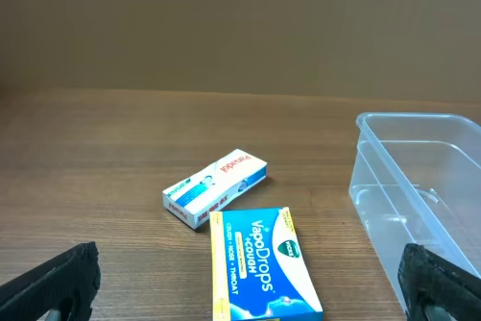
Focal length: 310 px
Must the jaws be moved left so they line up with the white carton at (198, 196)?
Yes
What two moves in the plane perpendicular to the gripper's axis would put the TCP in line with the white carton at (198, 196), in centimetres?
Left: 5.4 centimetres, down: 11.4 centimetres
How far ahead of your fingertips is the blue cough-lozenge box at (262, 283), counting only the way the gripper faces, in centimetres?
10.0 centimetres
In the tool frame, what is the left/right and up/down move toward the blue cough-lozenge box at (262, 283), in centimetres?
Right: 1.0 centimetres, down: 12.8 centimetres
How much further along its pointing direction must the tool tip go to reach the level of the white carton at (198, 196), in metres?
0.198 metres
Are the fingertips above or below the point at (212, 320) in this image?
Above
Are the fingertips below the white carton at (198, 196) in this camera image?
Yes
